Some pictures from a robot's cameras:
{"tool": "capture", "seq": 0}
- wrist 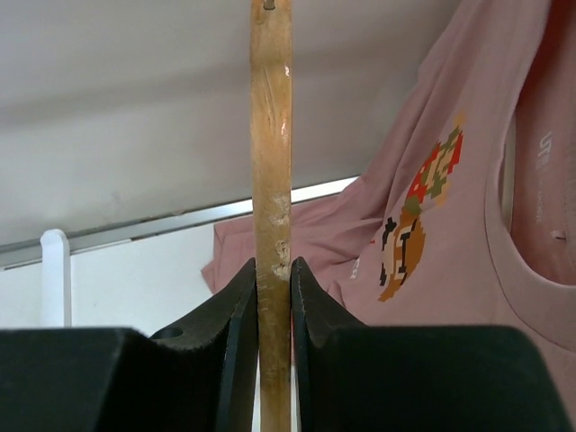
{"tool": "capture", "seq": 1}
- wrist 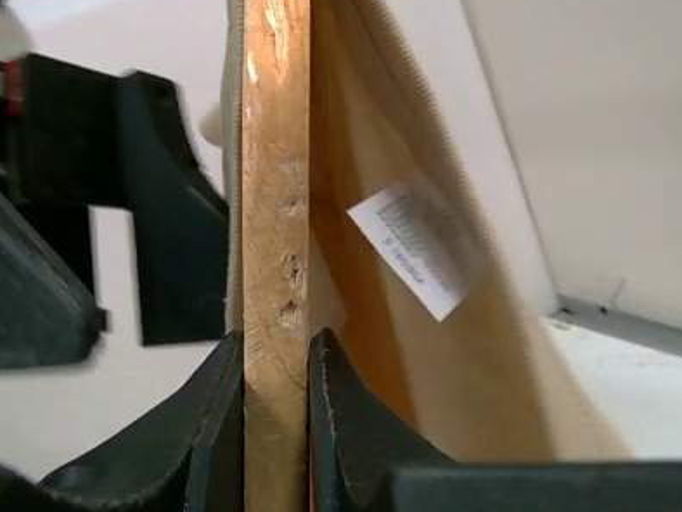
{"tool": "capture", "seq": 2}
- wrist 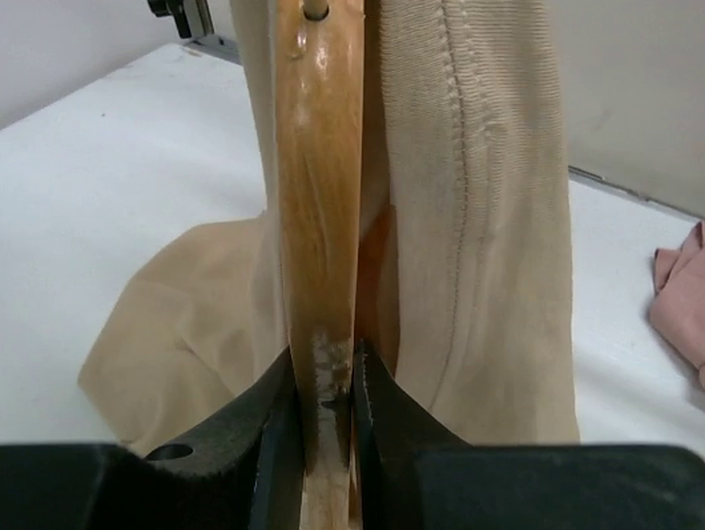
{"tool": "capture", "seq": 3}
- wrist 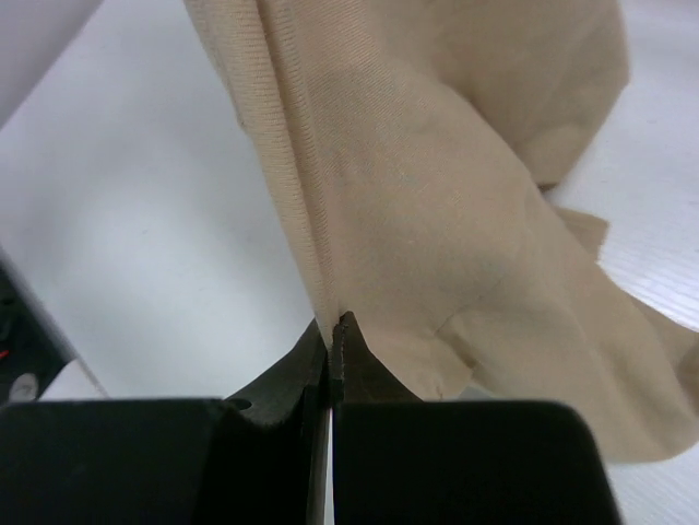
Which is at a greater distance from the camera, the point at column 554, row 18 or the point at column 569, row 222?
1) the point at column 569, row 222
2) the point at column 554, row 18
1)
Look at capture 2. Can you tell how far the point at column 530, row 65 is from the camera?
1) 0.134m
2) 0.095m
1)
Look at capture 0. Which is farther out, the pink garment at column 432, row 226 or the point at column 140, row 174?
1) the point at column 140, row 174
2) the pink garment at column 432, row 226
1)
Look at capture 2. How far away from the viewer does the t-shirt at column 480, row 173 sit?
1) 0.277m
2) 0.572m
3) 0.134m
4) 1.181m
3)
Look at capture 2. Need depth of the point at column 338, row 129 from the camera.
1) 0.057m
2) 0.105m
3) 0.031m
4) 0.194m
2)
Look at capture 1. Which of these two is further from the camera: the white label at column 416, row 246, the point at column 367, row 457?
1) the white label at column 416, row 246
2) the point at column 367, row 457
1)
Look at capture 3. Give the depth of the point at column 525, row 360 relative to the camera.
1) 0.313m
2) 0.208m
2)
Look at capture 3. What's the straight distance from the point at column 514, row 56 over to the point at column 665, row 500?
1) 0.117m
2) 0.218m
2)
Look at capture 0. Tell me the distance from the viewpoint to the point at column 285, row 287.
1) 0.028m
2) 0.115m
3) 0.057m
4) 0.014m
2)
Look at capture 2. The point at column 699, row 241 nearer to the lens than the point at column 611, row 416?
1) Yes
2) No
2)
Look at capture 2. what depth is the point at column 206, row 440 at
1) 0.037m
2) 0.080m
2)
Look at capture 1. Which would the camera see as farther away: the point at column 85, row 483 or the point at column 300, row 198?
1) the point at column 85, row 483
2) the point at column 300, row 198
2)
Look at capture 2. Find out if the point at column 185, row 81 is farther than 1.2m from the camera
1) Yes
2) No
2)
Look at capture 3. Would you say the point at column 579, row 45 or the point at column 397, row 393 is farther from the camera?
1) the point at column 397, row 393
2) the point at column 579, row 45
2)
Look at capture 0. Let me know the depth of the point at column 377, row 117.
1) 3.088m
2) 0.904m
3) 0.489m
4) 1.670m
3)
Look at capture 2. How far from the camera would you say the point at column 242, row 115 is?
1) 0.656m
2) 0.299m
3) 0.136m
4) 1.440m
1)
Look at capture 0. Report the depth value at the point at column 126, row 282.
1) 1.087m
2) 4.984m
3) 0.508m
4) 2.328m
3)
